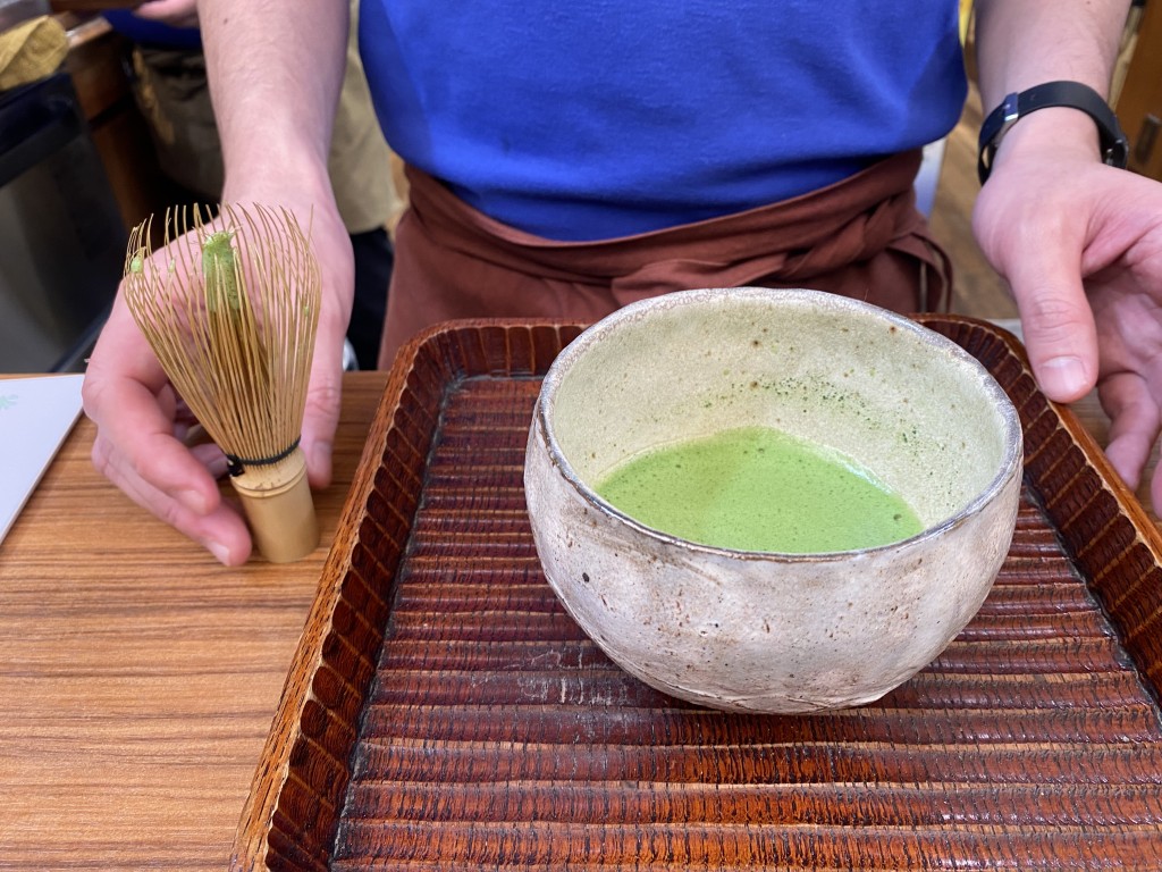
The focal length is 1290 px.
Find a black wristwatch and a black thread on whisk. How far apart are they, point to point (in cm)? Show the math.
Black wristwatch: at (1044, 101), depth ≈ 49.4 cm
Black thread on whisk: at (245, 462), depth ≈ 39.8 cm
Offset in the image plane ≈ 31.2 cm
Depth offset = 49.4 - 39.8 = 9.6 cm
Straight-line distance = sqrt(offset in the image plane^2 + depth offset^2) = sqrt(31.2^2 + 9.6^2) = 32.6 cm
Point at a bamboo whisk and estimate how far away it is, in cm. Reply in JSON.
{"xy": [240, 351], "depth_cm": 37.4}
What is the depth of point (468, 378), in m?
0.468
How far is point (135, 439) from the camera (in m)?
0.407
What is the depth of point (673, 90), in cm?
48.1
